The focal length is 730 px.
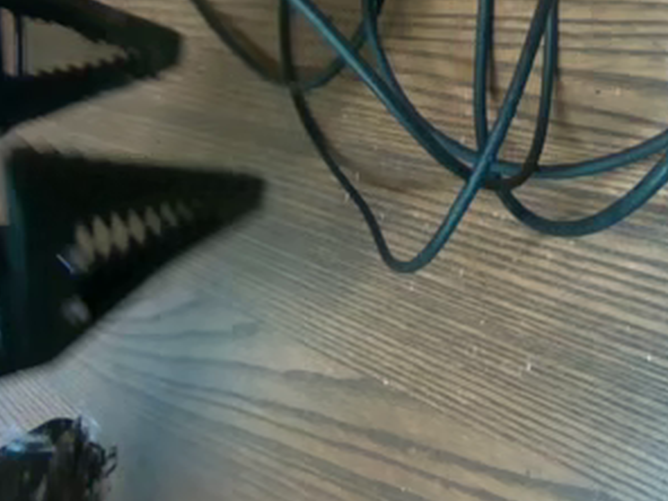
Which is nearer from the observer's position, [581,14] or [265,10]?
[581,14]

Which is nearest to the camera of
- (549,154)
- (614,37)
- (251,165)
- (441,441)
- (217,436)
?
(614,37)

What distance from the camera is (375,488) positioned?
29.9cm

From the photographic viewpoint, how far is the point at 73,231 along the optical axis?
7.65 inches

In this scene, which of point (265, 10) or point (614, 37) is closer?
point (614, 37)

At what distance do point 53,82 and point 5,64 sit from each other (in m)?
0.016

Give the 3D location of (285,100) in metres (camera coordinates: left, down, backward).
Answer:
(0.019, -0.063, -0.311)

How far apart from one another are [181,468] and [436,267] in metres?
0.226

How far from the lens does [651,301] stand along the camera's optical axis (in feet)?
0.651

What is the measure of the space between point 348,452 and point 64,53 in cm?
18.6

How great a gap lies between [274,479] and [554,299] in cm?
18.3

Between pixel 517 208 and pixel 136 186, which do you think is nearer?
pixel 136 186

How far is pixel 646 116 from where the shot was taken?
0.192m

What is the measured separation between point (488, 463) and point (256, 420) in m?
0.137

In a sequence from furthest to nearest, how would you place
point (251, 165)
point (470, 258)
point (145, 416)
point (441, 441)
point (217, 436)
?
point (145, 416), point (217, 436), point (251, 165), point (441, 441), point (470, 258)

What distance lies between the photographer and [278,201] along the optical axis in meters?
0.323

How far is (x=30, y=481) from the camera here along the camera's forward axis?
0.280 feet

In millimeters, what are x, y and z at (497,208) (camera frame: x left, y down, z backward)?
(-54, -14, -235)

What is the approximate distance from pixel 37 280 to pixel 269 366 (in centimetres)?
16.2

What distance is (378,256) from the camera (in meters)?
0.281

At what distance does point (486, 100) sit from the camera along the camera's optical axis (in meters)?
0.232

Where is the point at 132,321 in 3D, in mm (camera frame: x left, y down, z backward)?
(111, 39, -439)

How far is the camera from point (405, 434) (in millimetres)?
283
